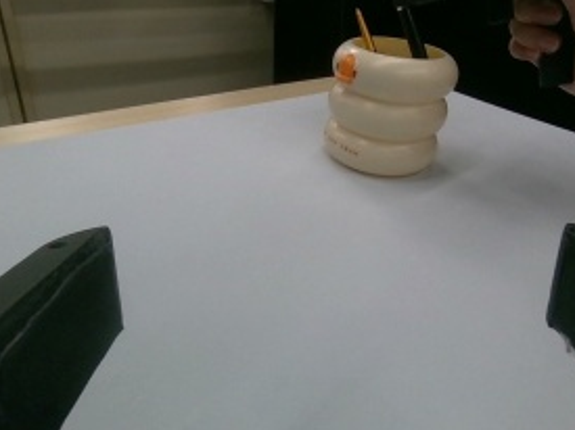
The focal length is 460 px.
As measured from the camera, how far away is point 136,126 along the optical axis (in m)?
0.43

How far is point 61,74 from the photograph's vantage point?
1418 mm

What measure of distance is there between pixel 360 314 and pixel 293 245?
0.07 metres

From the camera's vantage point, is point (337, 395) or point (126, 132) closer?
point (337, 395)

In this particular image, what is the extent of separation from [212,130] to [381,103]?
0.17 metres

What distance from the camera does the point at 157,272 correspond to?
26.0 cm

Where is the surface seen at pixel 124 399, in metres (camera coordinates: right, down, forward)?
(-0.068, 0.078, 0.190)

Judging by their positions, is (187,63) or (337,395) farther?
(187,63)

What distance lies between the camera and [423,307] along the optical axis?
0.25 metres

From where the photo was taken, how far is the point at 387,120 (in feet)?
1.16

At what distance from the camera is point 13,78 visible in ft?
4.36

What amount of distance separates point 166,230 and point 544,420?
22.9cm

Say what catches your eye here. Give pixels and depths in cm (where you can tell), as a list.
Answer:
- orange pencil (366,32)
- cream ribbed cup (389,109): 35.2 cm

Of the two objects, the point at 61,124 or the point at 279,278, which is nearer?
the point at 279,278

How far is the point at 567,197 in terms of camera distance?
15.15 inches

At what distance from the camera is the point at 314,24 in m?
1.40

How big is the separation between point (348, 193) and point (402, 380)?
17.7 centimetres

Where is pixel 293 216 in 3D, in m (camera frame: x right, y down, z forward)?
(0.004, 0.001, 0.323)
